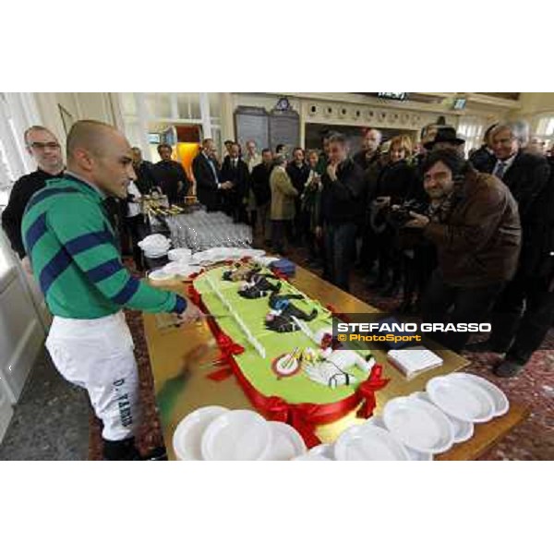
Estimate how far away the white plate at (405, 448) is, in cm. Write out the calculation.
Edges: (371, 419), (429, 460)
Actual span ≈ 18.4 cm
Apparent span = √((429 - 371)² + (460 - 419)²) = 71 px
Focal length ≈ 310 px
Distance from the camera = focal length · actual span / apparent span = 310 · 18.4 / 71 = 80.3 cm
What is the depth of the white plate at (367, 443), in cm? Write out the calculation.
Edges: (333, 452), (408, 452)
Actual span ≈ 19.4 cm
Apparent span = 408 - 333 = 75 px
Distance from the camera = focal length · actual span / apparent span = 310 · 19.4 / 75 = 80.2 cm
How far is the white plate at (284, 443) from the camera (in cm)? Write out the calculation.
Edges: (268, 448), (306, 448)
Actual span ≈ 9.9 cm
Apparent span = 306 - 268 = 38 px
Distance from the camera = focal length · actual span / apparent span = 310 · 9.9 / 38 = 80.8 cm
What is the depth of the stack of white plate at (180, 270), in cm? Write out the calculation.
Edges: (163, 268), (202, 269)
Actual span ≈ 24.2 cm
Apparent span = √((202 - 163)² + (269 - 268)²) = 39 px
Distance from the camera = focal length · actual span / apparent span = 310 · 24.2 / 39 = 192.4 cm
